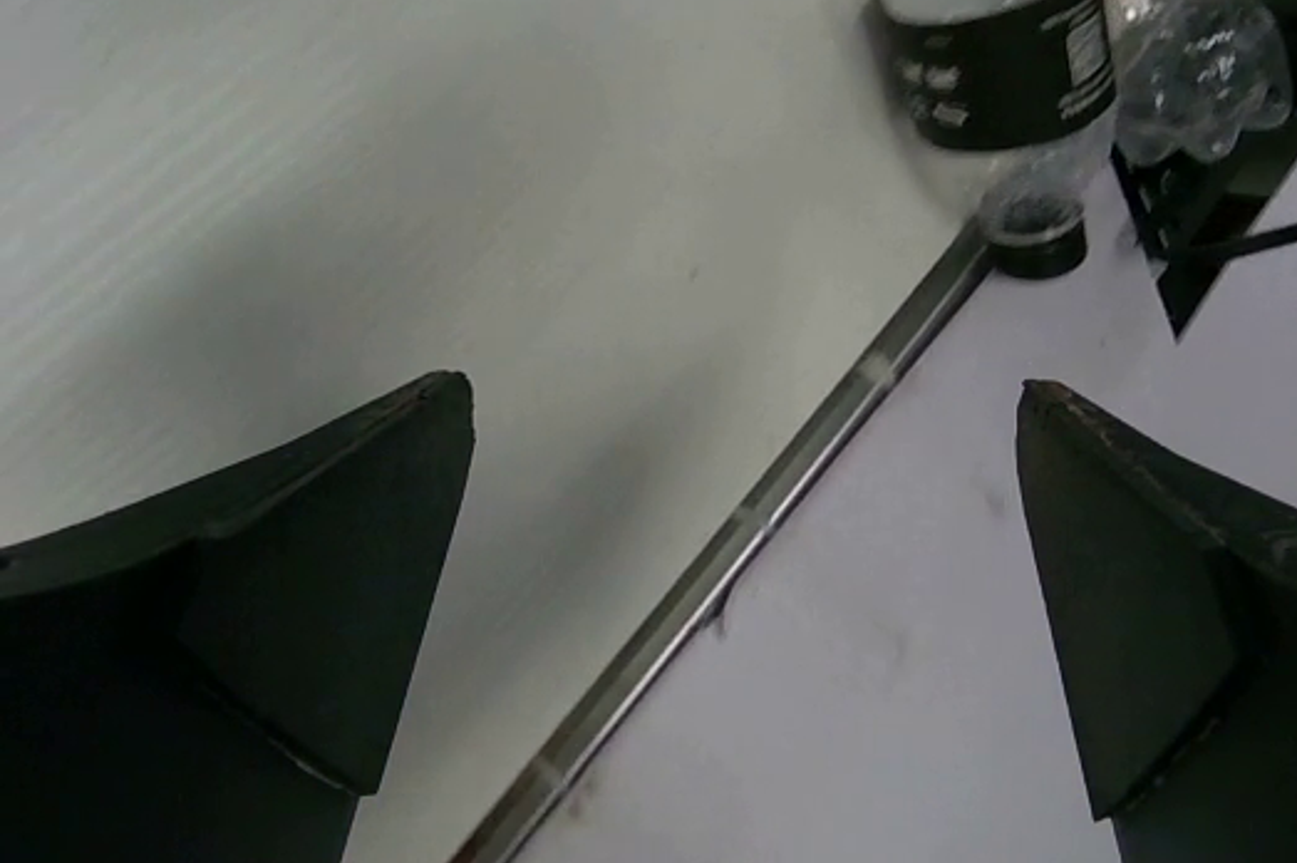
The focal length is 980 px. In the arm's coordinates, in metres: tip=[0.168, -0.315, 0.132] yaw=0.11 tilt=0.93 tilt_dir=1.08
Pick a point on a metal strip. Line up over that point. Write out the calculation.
Metal strip: at (745, 539)
Where the gripper would land: (472, 294)
Offset right in the picture ≈ 0.083 m
Offset up in the picture ≈ -0.086 m
Picture right, in the arm's axes = (cos(yaw), sin(yaw)) = (cos(0.11), sin(0.11)) = (0.994, 0.110)
Picture up, in the arm's axes = (-sin(yaw), cos(yaw)) = (-0.110, 0.994)
Move = offset right × picture right + offset up × picture up = 0.083 × (0.994, 0.110) + (-0.086) × (-0.110, 0.994) = (0.092, -0.076) m
Target = tip + move = (0.168, -0.315) + (0.092, -0.076) = (0.260, -0.391) m
Distance to move = √(0.092² + (-0.076)²) = 0.119 m
Lined up already (within 0.02 m)? 0.119 ≥ 0.02, so no
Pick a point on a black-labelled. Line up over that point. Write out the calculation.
Black-labelled: at (993, 43)
Where the gripper would land: (472, 294)
Offset right in the picture ≈ 0.124 m
Offset up in the picture ≈ 0.064 m
Picture right, in the arm's axes = (cos(yaw), sin(yaw)) = (cos(0.11), sin(0.11)) = (0.994, 0.110)
Picture up, in the arm's axes = (-sin(yaw), cos(yaw)) = (-0.110, 0.994)
Move = offset right × picture right + offset up × picture up = 0.124 × (0.994, 0.110) + 0.064 × (-0.110, 0.994) = (0.116, 0.077) m
Target = tip + move = (0.168, -0.315) + (0.116, 0.077) = (0.284, -0.238) m
Distance to move = √(0.116² + 0.077²) = 0.139 m
Lined up already (within 0.02 m)? 0.139 ≥ 0.02, so no
